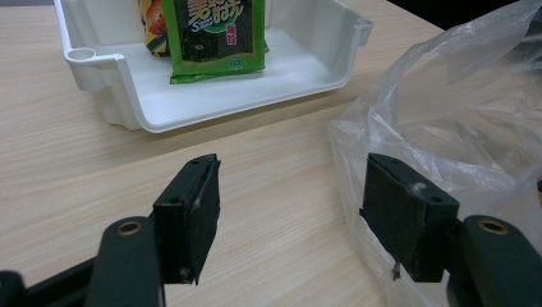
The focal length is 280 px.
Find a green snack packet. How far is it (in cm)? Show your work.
Location: (215, 27)
Opposite edges: (169, 42), (263, 39)
Span in pixels = √((263 − 169)² + (42 − 39)²) = 94 px
Physical span ≈ 10.3 cm
Depth = focal length × physical span / span in pixels = 280 × 10.3 / 94 = 30.7 cm
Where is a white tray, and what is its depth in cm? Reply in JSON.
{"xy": [317, 31], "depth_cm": 37.1}
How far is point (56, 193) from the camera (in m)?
0.201
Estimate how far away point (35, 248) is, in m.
0.173
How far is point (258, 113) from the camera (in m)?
0.298
